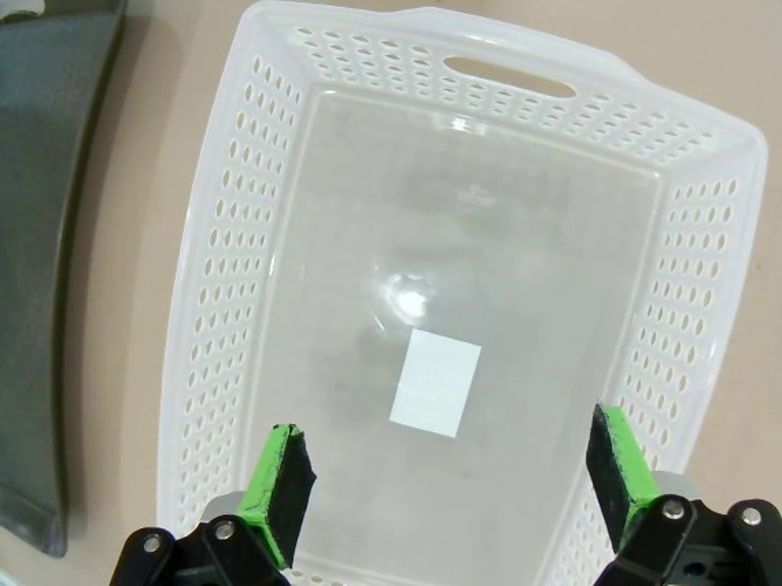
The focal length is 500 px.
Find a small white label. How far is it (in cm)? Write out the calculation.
Pixel: (435, 382)
Opposite edges: (422, 430), (447, 338)
Span in pixels = √((447 - 422)² + (430 - 338)²) = 95 px
Actual span ≈ 5.1 cm
Distance from the camera = focal length × actual span / span in pixels = 500 × 5.1 / 95 = 26.8 cm
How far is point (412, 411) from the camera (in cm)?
25.7
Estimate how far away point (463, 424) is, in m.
0.258
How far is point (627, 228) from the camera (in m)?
0.243
